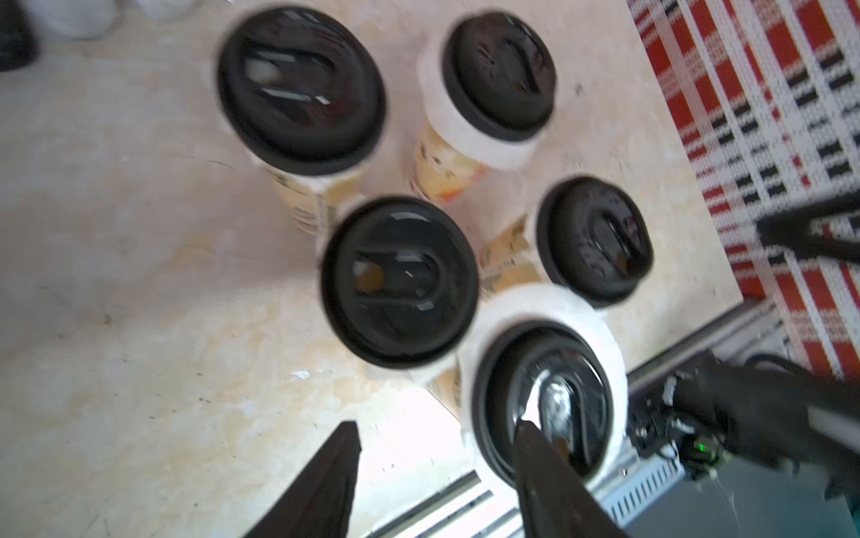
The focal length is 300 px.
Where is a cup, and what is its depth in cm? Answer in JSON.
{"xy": [485, 64], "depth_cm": 18.6}
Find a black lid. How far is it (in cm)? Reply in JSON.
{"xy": [398, 271], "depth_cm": 15.3}
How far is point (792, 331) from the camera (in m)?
0.549
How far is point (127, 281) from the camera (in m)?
0.264
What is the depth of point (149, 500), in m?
0.244
